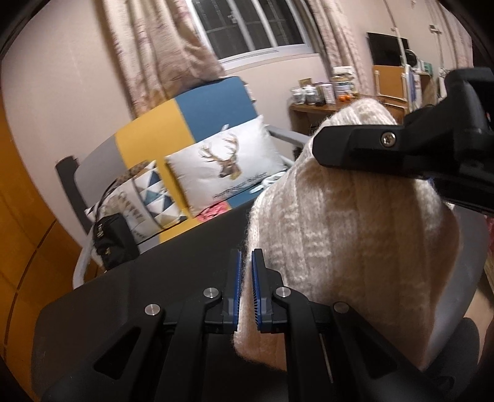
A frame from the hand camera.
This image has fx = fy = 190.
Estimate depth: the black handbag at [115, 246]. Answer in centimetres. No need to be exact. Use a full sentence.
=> The black handbag at [115, 246] appears at a camera distance of 72 cm.
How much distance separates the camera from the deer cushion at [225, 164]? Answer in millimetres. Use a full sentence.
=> Relative to the camera, the deer cushion at [225, 164] sits at a depth of 838 mm.
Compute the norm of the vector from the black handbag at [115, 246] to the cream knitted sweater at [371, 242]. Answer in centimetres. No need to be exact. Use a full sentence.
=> The real-world distance between the black handbag at [115, 246] and the cream knitted sweater at [371, 242] is approximately 93 cm.
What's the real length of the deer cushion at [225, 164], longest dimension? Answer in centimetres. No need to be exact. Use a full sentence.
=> The length of the deer cushion at [225, 164] is about 50 cm.
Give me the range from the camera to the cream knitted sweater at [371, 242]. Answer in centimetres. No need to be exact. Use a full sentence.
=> The estimated depth of the cream knitted sweater at [371, 242] from the camera is 6 cm.
